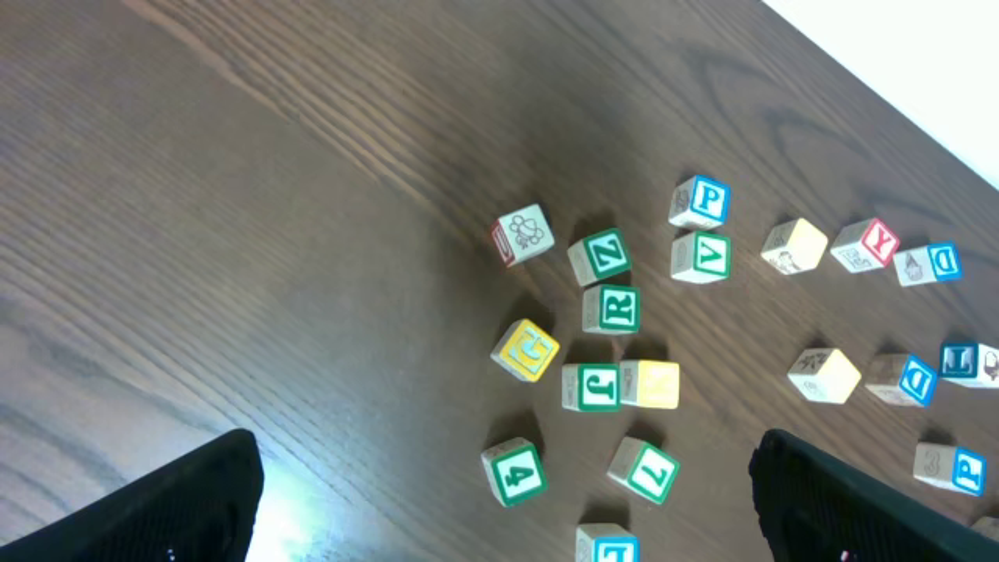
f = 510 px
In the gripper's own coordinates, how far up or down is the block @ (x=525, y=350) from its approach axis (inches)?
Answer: In the end effector's frame, the vertical correction needed to align with the block @ (x=525, y=350) is 4.3 inches down.
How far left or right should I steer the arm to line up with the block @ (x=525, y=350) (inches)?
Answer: About 0.6 inches to the right, I think.
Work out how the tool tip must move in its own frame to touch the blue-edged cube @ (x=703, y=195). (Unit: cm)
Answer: Measured from the fingertips in the end effector's frame, the blue-edged cube @ (x=703, y=195) lies 14.6 centimeters to the right, 3.5 centimeters down and 29.0 centimeters forward.
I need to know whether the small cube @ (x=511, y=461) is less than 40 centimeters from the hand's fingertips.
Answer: Yes.
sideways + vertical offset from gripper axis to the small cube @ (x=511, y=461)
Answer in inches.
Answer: To center the small cube @ (x=511, y=461) on the tool axis, the gripper moves 0.2 inches to the right and 6.4 inches down.
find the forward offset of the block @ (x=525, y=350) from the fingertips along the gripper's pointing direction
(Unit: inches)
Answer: Close to 7.9 inches.
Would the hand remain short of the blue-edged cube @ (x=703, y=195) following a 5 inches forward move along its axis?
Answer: Yes.
